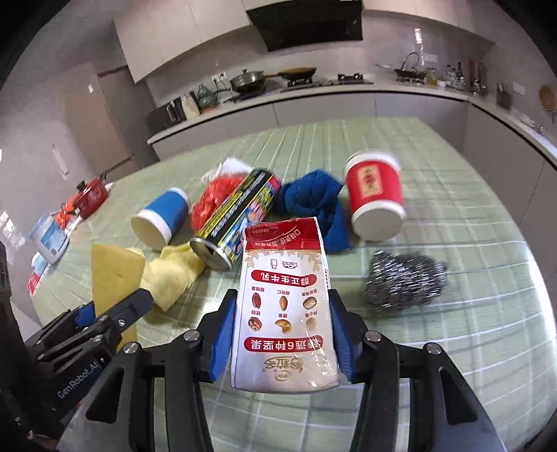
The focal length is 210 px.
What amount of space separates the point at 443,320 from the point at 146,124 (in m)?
2.638

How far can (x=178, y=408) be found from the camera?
40 millimetres

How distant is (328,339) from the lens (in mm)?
89

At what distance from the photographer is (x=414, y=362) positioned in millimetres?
61

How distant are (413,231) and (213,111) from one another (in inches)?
73.89

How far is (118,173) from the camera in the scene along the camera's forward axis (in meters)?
1.740

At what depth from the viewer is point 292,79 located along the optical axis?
1377 mm

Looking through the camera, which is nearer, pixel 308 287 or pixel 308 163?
pixel 308 287

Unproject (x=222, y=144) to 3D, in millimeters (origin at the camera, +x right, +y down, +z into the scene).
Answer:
(-162, -266, 537)

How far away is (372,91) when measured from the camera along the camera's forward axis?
3.776 feet

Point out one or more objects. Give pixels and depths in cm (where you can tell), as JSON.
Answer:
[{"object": "red paper cup", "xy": [374, 198], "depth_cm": 17.2}, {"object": "red plastic bag", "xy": [214, 201]}, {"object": "steel scourer", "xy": [403, 282], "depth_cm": 13.2}, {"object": "drink can", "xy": [237, 225], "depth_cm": 20.4}, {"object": "blue cloth", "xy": [313, 205], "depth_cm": 22.5}, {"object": "yellow cloth", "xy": [174, 275], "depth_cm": 19.5}]

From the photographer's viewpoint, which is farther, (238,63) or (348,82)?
(238,63)

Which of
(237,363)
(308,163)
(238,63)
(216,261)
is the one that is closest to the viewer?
(237,363)

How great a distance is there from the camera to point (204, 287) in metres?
0.217

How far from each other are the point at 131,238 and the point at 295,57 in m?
2.010

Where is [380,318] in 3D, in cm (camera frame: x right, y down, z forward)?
(8.0, 6.3, 15.1)

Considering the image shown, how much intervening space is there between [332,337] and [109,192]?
921 millimetres

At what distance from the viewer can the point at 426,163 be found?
0.899ft
